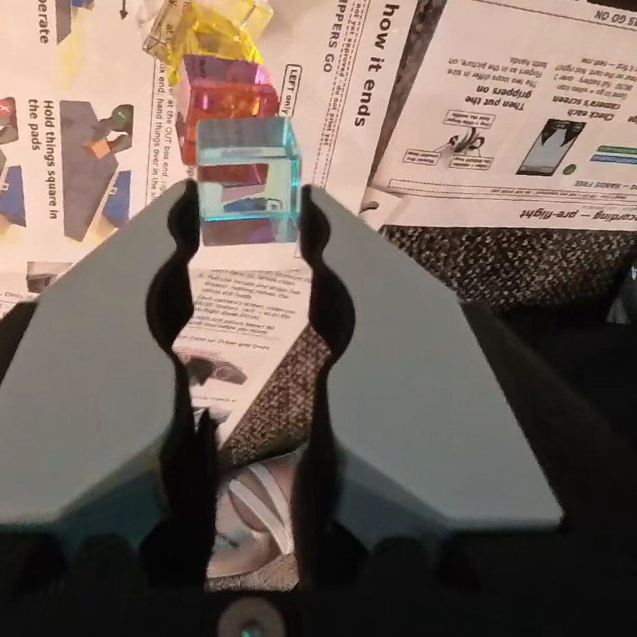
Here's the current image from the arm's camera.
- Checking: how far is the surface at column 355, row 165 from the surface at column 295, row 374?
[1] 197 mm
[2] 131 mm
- [1] 197 mm
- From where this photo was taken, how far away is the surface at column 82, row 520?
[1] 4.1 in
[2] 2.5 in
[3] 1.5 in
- [2] 2.5 in
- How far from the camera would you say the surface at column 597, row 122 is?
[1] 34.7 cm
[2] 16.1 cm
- [1] 34.7 cm
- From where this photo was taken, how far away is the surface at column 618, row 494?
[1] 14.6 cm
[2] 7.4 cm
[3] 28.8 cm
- [2] 7.4 cm
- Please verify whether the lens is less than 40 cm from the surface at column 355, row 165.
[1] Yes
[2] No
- [1] Yes
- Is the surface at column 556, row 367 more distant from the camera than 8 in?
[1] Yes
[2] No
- [1] Yes
